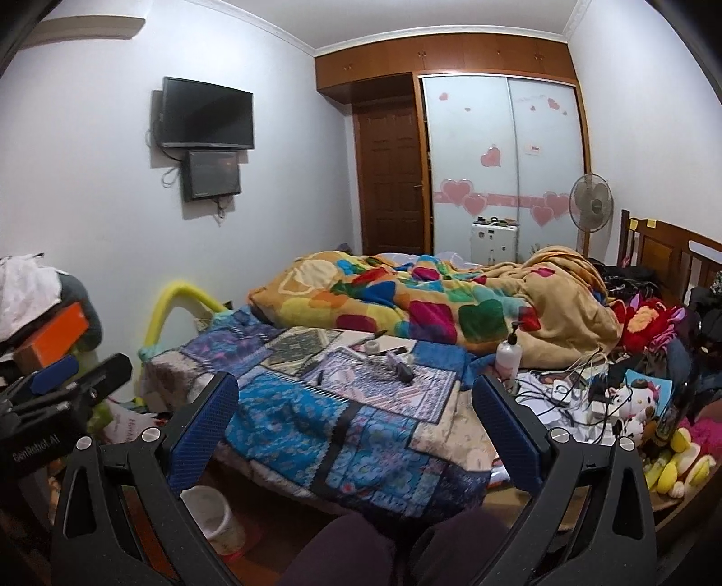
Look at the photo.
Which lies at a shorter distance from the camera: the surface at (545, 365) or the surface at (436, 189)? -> The surface at (545, 365), by the look of it.
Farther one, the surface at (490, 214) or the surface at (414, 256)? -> It would be the surface at (490, 214).
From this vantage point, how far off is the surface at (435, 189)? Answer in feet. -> I'd say 7.3 ft.
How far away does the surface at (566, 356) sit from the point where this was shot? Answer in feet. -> Roughly 2.1 ft from the viewpoint.
